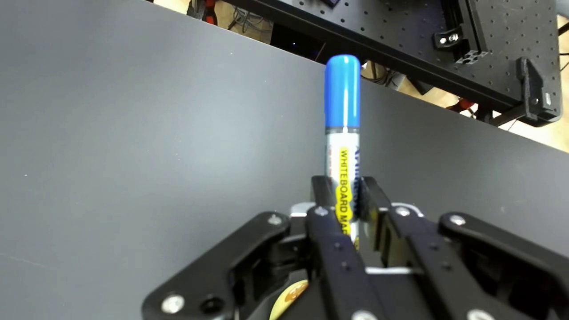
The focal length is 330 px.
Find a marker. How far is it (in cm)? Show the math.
Pixel: (342, 67)
Endpoints: (326, 151), (359, 151)
Size in the image = 359 - 326 = 33 px
Actual size ≈ 1.7 cm
Depth = focal length · actual size / size in the image = 330 · 1.7 / 33 = 17.0 cm
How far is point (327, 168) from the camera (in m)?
0.17
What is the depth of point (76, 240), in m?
0.30
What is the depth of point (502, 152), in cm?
45.5
